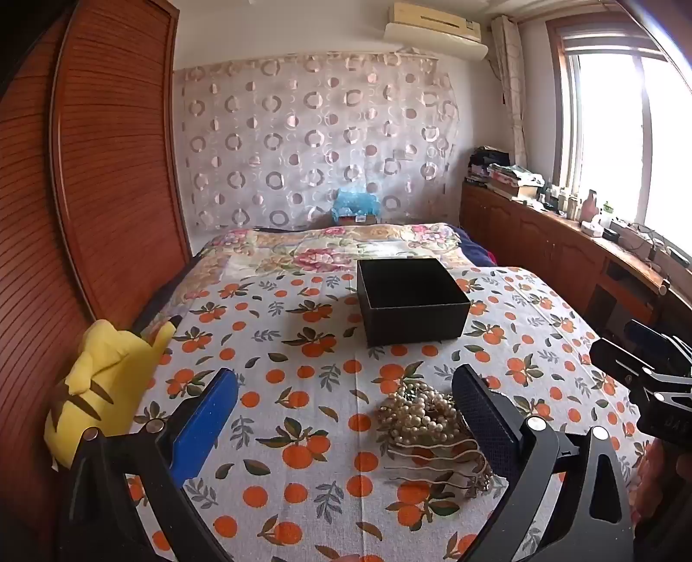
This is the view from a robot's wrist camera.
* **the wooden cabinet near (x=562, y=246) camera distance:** 1.1 m
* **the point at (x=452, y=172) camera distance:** 2.0 m
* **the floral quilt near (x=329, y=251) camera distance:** 1.3 m
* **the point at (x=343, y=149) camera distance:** 1.9 m
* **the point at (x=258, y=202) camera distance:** 2.0 m
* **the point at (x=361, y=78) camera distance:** 1.6 m
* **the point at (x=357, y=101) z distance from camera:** 1.7 m
